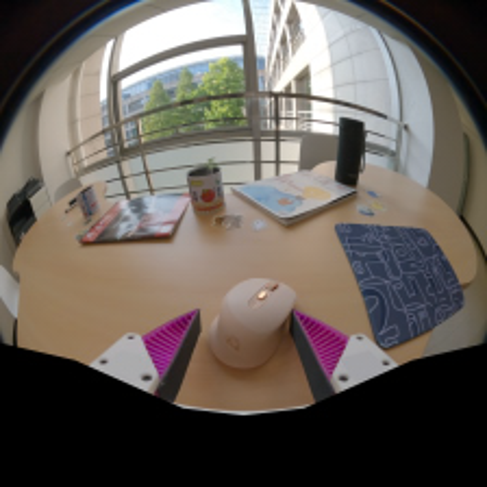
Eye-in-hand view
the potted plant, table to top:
3.5 inches
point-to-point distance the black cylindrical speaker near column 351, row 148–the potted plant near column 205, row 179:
16.7 inches
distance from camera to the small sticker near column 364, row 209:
15.1 inches
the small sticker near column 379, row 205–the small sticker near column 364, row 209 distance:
3.0 inches
